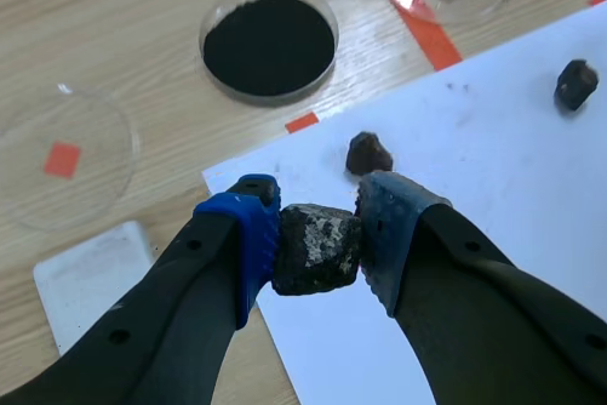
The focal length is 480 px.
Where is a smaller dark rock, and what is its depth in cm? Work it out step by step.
Position in the image: (367, 154)
Opposite edges: (347, 153), (389, 153)
Size in the image = 389 − 347 = 42 px
Physical size ≈ 2.3 cm
Distance from the camera = focal length × physical size / size in the image = 480 × 2.3 / 42 = 26.3 cm
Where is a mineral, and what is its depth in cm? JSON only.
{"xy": [314, 252], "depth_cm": 12.6}
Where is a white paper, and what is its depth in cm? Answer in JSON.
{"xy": [515, 154], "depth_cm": 27.6}
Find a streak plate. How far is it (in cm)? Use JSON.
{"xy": [96, 279], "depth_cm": 24.8}
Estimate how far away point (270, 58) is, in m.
0.297
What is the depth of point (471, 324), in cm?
9.2
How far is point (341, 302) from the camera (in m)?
0.253
